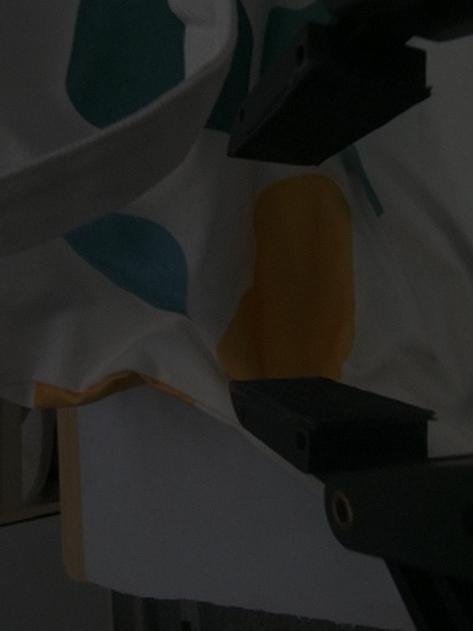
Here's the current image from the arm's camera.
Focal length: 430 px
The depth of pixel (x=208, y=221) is 16.5 cm.
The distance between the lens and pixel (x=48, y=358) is 23.3 cm.
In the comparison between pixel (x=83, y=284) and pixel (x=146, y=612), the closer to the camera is pixel (x=83, y=284).
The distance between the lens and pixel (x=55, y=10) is 16.9 cm.
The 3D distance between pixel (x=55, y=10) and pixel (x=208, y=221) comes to 10.5 cm.
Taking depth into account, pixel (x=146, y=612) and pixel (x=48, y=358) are 136.3 cm apart.
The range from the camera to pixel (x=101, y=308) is 22.8 cm.
